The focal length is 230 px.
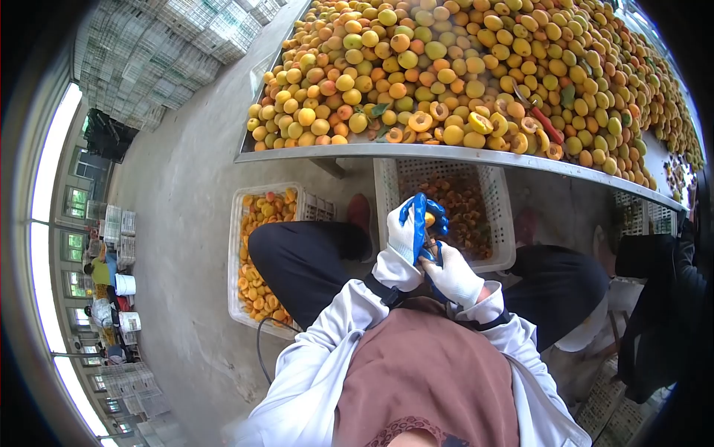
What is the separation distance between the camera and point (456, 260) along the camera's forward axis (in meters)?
0.345

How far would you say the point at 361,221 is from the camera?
84.7cm

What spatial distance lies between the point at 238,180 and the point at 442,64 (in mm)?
1171

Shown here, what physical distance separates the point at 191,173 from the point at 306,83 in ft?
5.014

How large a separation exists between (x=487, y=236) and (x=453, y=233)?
122mm

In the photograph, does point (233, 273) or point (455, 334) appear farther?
point (233, 273)

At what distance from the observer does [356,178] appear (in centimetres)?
95.6

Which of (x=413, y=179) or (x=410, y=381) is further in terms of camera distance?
(x=413, y=179)

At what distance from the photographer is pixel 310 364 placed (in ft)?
0.911

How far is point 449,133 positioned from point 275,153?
1.360ft

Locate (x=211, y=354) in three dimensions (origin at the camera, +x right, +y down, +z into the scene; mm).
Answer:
(-1059, 901, 1095)

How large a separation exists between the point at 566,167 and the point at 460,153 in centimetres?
23.5

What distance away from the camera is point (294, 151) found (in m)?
0.507

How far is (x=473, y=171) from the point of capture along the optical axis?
0.776m

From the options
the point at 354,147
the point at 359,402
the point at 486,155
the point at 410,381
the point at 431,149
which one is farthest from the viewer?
the point at 354,147

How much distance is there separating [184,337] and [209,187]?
1224 mm

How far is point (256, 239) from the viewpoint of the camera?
0.444 m

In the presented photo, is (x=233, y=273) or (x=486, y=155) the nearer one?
(x=486, y=155)

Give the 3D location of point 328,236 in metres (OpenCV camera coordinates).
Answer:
(-0.095, 0.033, 0.570)

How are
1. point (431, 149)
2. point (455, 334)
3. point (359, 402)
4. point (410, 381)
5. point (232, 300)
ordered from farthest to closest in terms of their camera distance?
point (232, 300)
point (431, 149)
point (455, 334)
point (410, 381)
point (359, 402)

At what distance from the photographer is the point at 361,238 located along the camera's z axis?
2.308 feet

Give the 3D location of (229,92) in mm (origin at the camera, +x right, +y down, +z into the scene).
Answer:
(-1083, -1031, 1345)

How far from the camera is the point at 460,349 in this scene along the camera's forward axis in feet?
0.848
